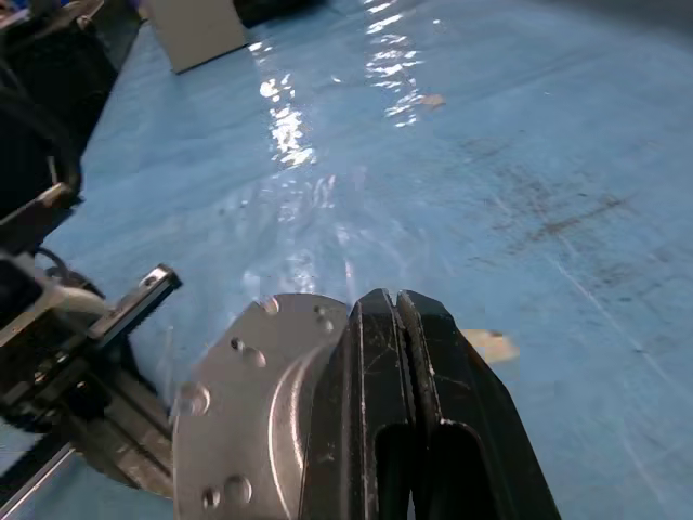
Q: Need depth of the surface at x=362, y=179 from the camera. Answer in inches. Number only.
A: 12
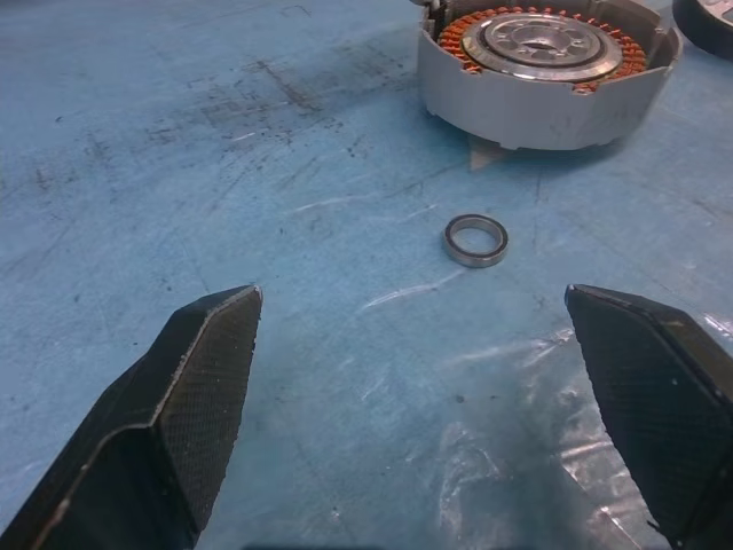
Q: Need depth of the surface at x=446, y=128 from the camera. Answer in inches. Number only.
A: 7
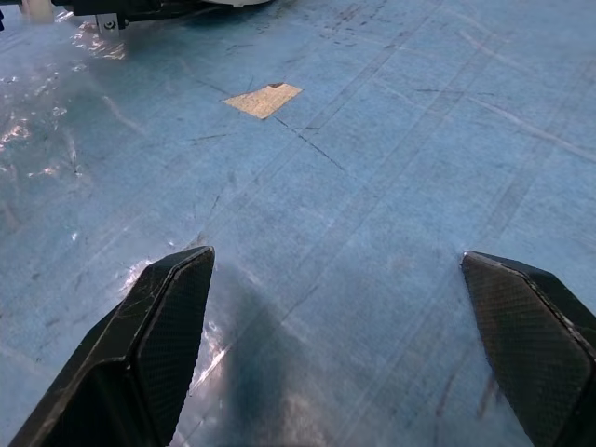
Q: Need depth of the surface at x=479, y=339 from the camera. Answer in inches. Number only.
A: 4
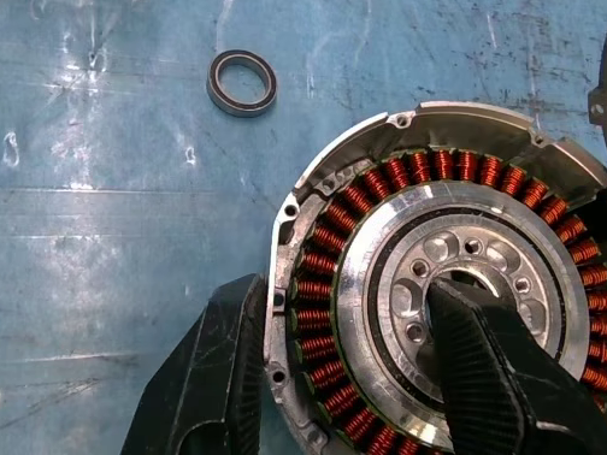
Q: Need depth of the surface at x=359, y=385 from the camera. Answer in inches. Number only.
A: 4
